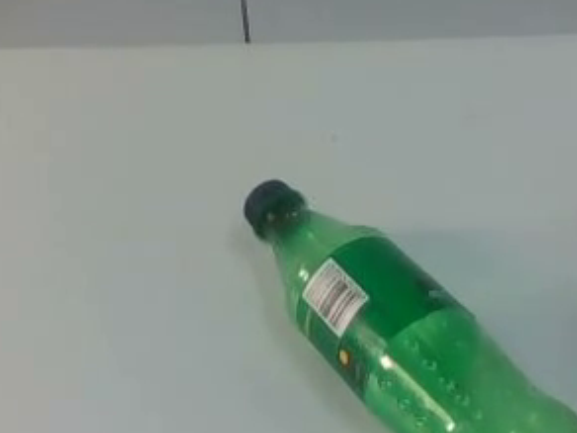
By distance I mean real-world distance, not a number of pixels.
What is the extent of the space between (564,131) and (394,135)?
9.9cm

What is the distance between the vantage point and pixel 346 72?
776 millimetres

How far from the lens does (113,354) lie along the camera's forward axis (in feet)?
1.938

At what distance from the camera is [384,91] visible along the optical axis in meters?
0.755

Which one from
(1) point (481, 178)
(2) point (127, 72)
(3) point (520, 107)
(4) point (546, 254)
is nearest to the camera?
(4) point (546, 254)

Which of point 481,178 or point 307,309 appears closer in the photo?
point 307,309

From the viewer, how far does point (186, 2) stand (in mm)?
783

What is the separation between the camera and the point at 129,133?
737mm

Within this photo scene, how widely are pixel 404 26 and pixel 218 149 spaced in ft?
0.520

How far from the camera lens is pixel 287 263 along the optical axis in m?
0.588

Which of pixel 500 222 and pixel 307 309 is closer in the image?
pixel 307 309

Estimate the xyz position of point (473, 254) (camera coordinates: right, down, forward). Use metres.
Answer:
(0.097, 0.020, 0.633)

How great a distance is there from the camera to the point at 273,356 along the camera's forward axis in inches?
22.98

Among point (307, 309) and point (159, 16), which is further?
point (159, 16)

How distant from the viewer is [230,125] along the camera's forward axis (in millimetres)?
736

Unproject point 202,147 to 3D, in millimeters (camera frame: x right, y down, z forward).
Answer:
(-51, -41, 721)

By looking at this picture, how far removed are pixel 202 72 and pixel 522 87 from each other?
0.664 ft

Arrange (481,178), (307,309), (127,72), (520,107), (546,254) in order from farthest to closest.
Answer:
(127,72) > (520,107) > (481,178) > (546,254) > (307,309)

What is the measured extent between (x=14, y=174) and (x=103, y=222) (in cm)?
7.5

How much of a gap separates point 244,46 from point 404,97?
0.121 metres

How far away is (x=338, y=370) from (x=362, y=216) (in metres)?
0.137

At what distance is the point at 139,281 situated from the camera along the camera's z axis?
631 mm

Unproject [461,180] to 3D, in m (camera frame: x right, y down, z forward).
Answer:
(0.097, -0.020, 0.683)
